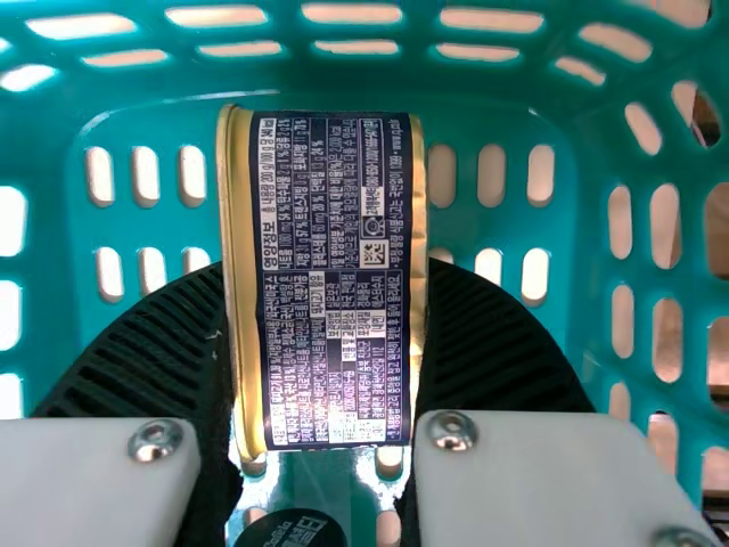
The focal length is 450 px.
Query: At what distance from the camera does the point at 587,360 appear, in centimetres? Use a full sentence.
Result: The estimated depth of the point at 587,360 from the camera is 16.2 centimetres.
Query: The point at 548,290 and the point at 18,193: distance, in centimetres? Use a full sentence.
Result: The point at 18,193 lies at a distance from the point at 548,290 of about 19.3 centimetres.
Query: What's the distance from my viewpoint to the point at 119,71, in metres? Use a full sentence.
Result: Looking through the camera, the point at 119,71 is about 0.143 metres away.
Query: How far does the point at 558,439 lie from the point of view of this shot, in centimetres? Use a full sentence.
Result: Along the camera's viewing axis, the point at 558,439 is 6.7 centimetres out.
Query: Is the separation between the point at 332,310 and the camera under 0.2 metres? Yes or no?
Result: yes
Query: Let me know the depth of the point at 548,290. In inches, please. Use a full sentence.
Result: The range from the camera to the point at 548,290 is 6.6 inches.
